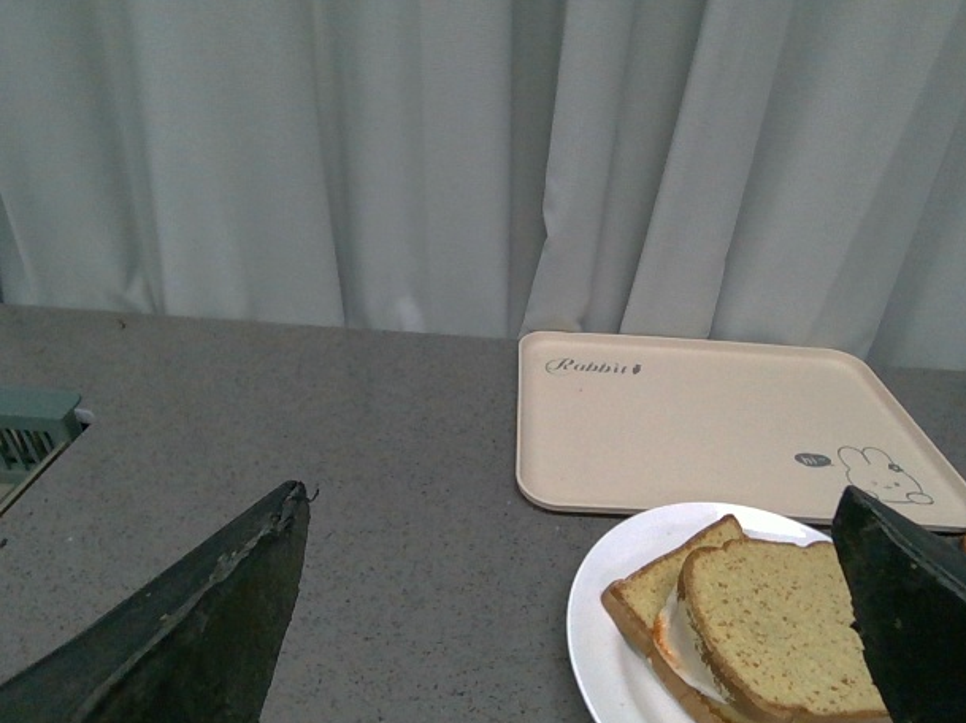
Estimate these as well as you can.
1. pointing at the plate at pixel 611,666: required horizontal and vertical move
In mm, please. Roughly is fine. Format: JSON Positive means right and up.
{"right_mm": 49, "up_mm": -248}
2. How far forward is the plate at pixel 611,666, measured from the fingertips along where the gripper points? In mm, please. Roughly is fine. Format: JSON
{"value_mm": 151}
